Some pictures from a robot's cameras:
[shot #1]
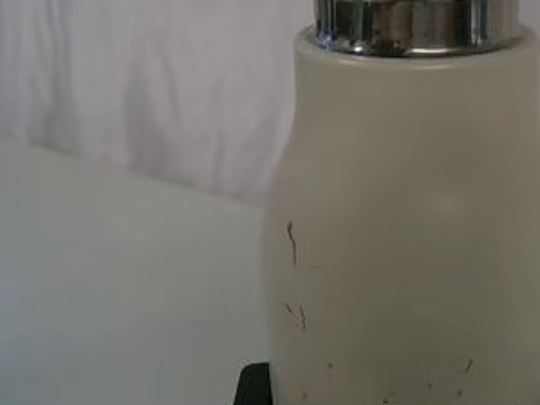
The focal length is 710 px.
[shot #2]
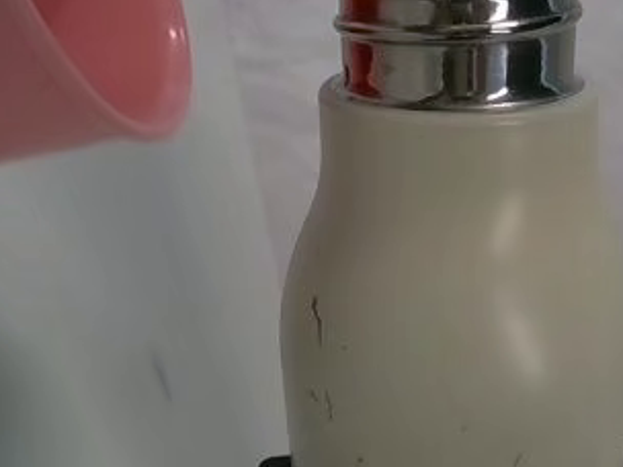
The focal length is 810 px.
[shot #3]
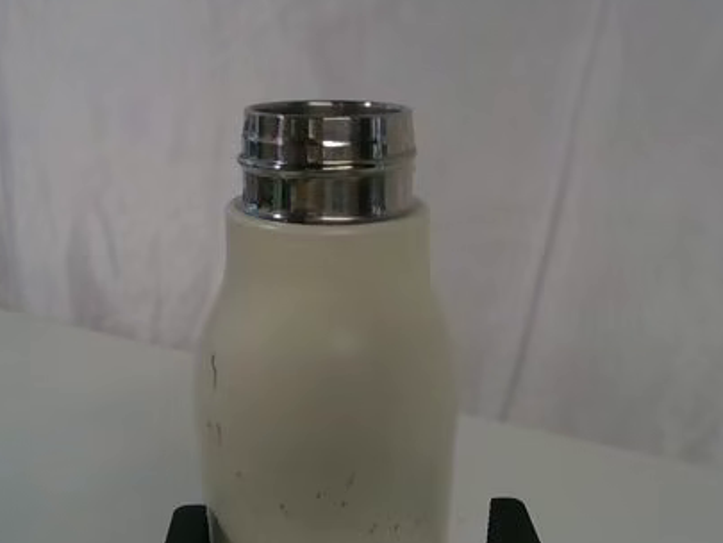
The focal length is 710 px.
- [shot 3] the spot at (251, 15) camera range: 52.6 cm
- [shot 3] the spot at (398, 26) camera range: 48.5 cm
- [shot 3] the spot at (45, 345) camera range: 56.4 cm
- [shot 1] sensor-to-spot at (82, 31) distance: 68.2 cm
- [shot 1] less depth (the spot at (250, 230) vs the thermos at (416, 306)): the thermos at (416, 306)
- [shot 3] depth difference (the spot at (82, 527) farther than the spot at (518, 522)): 19.0 cm
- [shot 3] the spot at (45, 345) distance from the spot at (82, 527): 25.2 cm
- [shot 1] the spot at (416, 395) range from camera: 13.5 cm
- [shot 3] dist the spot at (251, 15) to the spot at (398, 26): 11.8 cm
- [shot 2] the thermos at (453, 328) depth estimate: 12.3 cm
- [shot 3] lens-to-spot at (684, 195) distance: 44.3 cm
